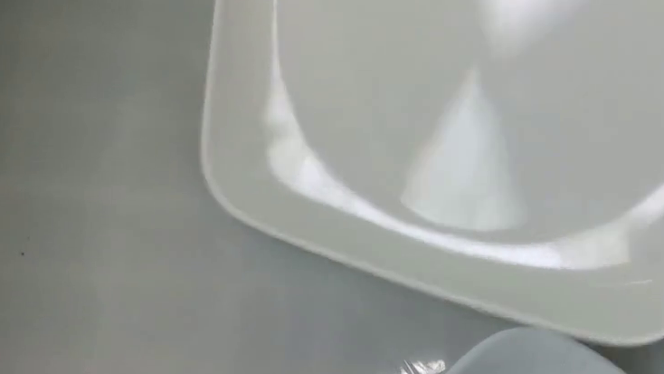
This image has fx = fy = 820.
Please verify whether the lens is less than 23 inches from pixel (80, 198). yes
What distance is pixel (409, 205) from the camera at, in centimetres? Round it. 38 centimetres
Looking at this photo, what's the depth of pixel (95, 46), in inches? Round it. 16 inches
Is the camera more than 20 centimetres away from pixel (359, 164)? yes
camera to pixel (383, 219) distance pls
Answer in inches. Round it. 15 inches
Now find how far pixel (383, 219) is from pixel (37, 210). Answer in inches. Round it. 6 inches
